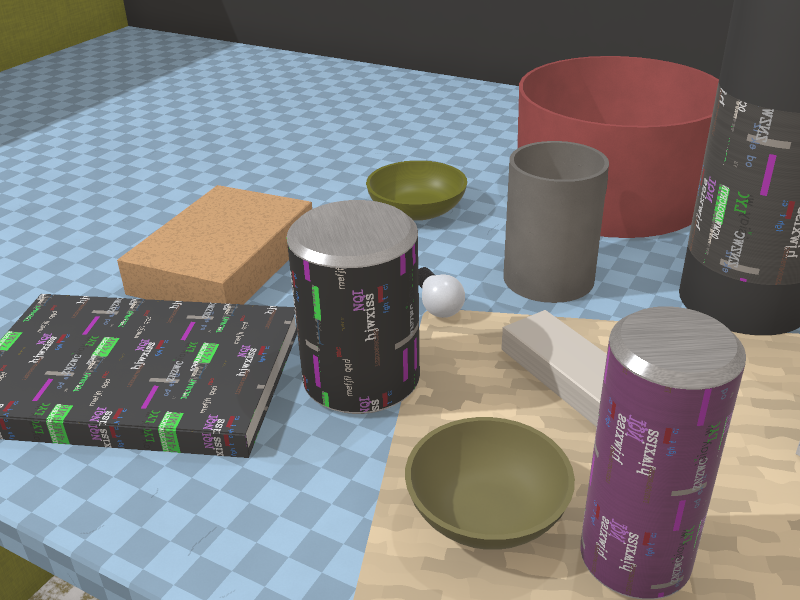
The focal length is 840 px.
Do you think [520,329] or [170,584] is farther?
[520,329]

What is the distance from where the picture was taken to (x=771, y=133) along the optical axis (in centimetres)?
49.0

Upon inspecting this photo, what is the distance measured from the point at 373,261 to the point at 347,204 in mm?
63

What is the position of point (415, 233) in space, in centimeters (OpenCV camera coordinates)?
(0.9, -3.7, 46.9)

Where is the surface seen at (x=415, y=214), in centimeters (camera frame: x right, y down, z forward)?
(1.3, -7.0, 68.4)

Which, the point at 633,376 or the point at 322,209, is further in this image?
the point at 322,209

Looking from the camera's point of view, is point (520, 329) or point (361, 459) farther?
point (520, 329)

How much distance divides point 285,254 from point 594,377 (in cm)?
26.8

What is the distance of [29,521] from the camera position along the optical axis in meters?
0.44

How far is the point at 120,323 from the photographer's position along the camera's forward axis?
560 mm

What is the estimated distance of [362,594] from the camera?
15.66 inches

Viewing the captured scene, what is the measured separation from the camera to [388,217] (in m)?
0.48

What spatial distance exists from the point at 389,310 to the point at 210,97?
59.9cm

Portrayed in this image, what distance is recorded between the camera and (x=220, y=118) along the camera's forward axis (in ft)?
3.00

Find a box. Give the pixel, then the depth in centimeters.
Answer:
[214,248], 61.5 centimeters

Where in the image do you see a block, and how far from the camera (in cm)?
[558, 360], 51.2 cm

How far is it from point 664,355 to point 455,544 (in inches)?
6.18

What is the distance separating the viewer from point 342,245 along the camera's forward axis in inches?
17.89

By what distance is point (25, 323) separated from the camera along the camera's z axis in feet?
1.85
